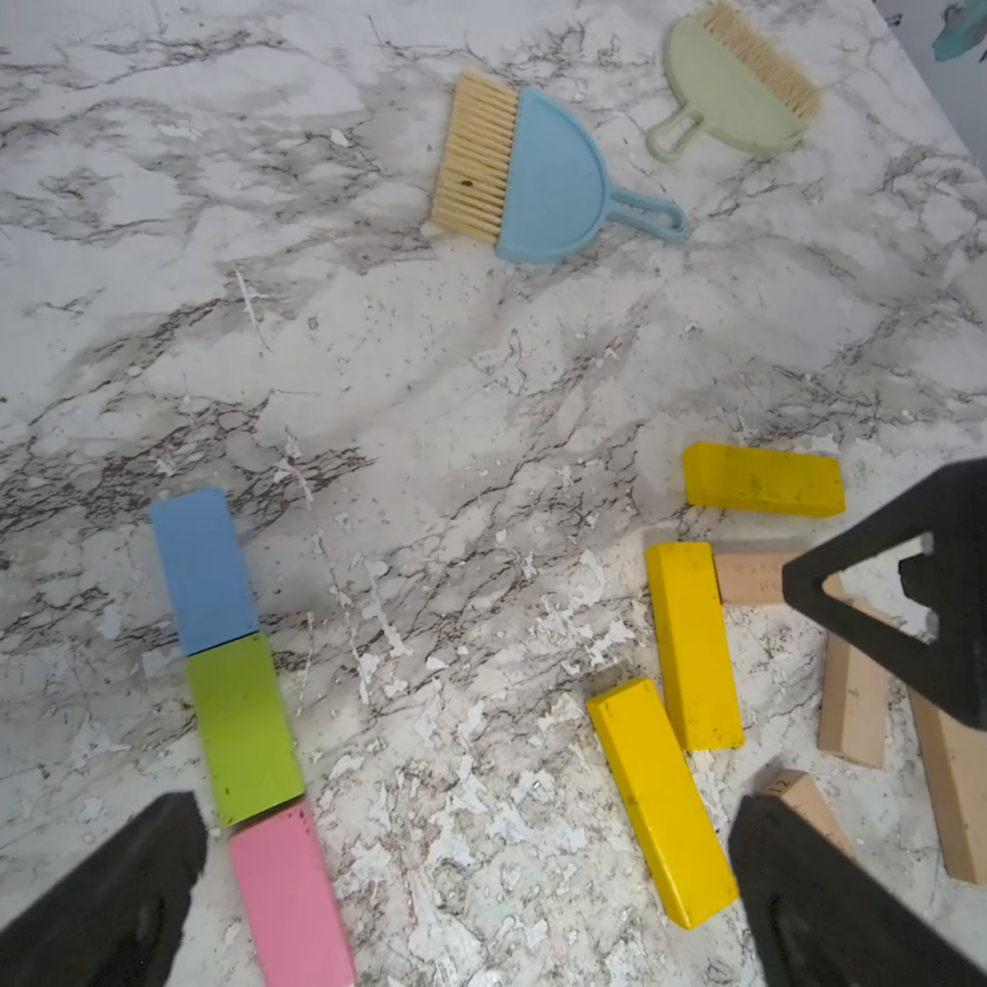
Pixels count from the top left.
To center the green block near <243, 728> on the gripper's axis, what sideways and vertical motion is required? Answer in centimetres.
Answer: left by 8.4 centimetres, down by 8.0 centimetres
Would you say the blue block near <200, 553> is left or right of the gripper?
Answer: left
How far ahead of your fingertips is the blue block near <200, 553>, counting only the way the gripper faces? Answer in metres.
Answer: 0.130 metres
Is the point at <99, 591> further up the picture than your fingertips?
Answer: yes
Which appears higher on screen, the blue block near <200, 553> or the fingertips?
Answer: the blue block near <200, 553>
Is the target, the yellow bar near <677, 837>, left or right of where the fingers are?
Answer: right
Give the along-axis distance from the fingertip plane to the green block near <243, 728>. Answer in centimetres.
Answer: 9.1 centimetres
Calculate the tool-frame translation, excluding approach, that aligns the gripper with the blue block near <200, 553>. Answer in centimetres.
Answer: left by 10.6 centimetres, down by 3.0 centimetres
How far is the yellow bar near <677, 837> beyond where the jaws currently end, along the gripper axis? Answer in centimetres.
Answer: 8.8 centimetres
